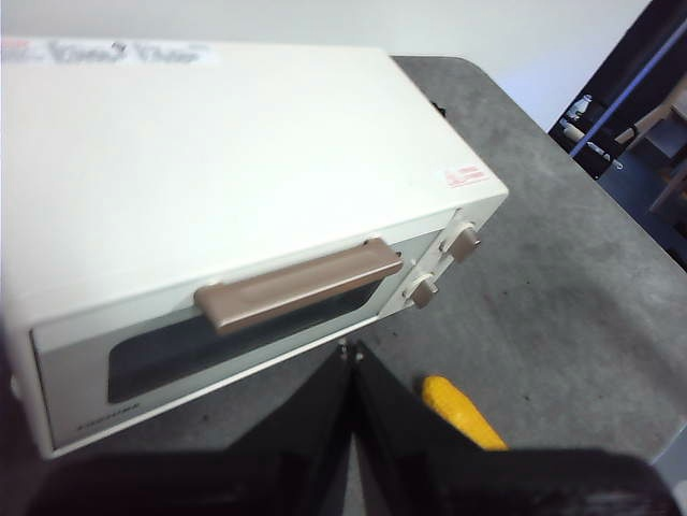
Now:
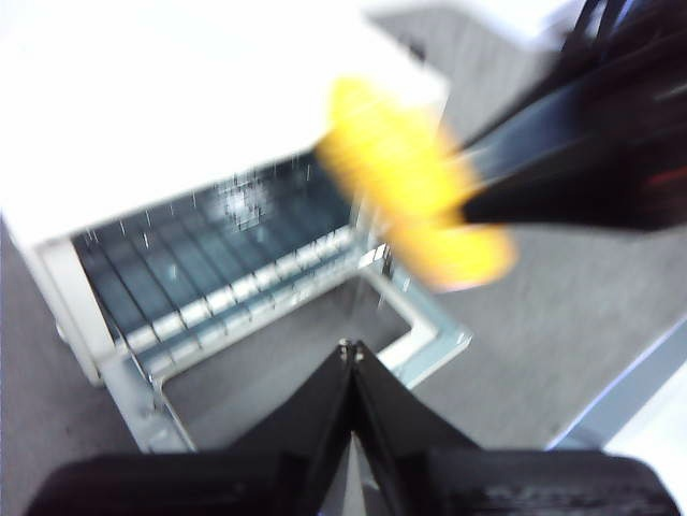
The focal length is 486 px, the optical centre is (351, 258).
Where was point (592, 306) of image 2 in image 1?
[590, 418]
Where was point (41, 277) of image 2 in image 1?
[28, 356]
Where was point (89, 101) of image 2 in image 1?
[120, 126]
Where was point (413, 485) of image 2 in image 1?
on the gripper
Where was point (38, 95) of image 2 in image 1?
[56, 105]
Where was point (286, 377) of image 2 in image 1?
hidden
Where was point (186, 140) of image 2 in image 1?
[234, 200]
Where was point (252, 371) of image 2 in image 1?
hidden
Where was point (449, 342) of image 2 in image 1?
hidden
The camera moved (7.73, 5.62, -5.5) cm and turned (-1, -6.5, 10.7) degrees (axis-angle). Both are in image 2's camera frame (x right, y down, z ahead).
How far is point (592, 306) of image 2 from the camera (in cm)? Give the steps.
Same point in image 1: (590, 418)
Lens distortion: small
Without the rotation = (590, 418) rotated by (1, 6.5, -10.7) degrees = (688, 364)
Shift in x = 688 - 592 = 96 px
Pixels from centre = 688 - 351 = 337 px
Depth = (focal length * move right - pixels from centre * move ahead) / shift = (486 * 7.73 - 337 * (-5.5)) / 96 = (3756.78 - (-1853.5)) / 96 = 5610.28 / 96 = 58.4 cm
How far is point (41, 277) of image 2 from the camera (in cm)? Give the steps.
Same point in image 1: (28, 356)
Lens distortion: small
Without the rotation = (28, 356) rotated by (1, 6.5, -10.7) degrees = (124, 391)
Shift in y = 391 - 277 = 114 px
Pixels from centre = 391 - 258 = 133 px
Depth = (focal length * move down - pixels from centre * move ahead) / shift = (486 * 5.62 - 133 * (-5.5)) / 114 = (2731.32 - (-731.5)) / 114 = 3462.82 / 114 = 30.4 cm
